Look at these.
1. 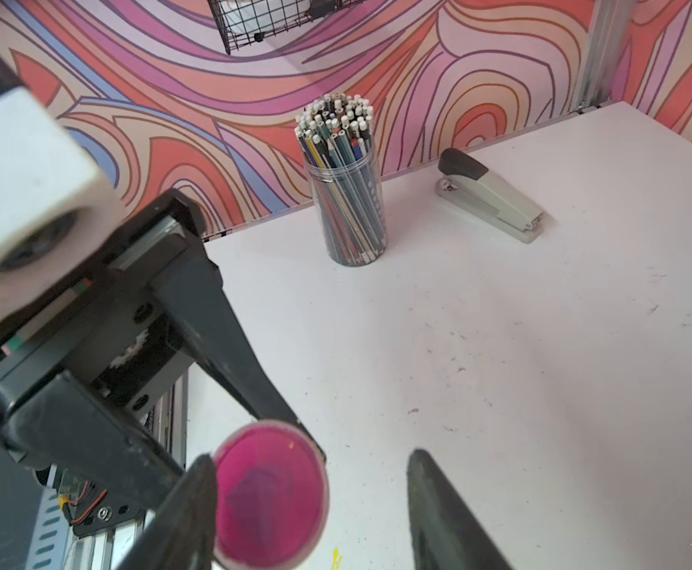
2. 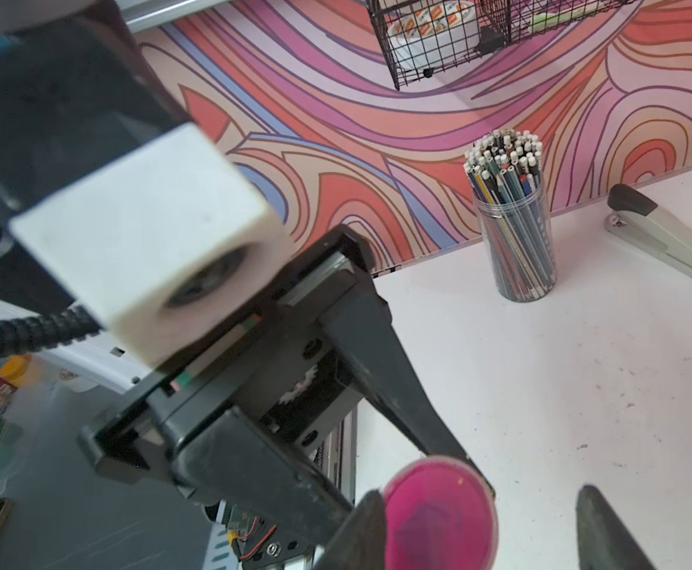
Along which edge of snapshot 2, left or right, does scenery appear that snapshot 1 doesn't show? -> left
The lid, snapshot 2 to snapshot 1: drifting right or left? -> left
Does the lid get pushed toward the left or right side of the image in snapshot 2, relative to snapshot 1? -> right
